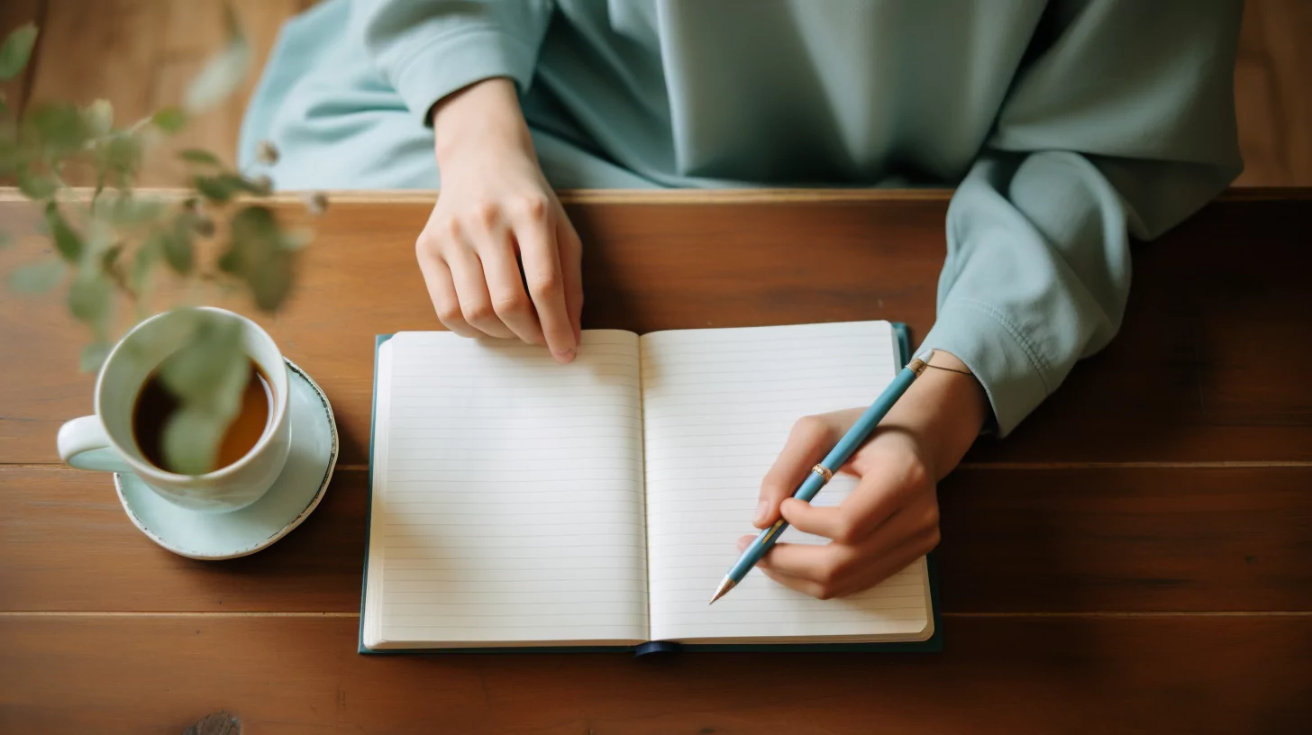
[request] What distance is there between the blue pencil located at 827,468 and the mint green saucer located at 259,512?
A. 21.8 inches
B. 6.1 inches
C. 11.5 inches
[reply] C. 11.5 inches
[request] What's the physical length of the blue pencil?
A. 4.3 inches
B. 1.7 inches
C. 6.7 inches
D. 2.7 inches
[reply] C. 6.7 inches
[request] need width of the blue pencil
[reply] 0.3 inches.
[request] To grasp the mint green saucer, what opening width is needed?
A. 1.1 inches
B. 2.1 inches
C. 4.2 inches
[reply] C. 4.2 inches
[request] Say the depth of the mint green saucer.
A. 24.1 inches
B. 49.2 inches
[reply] A. 24.1 inches
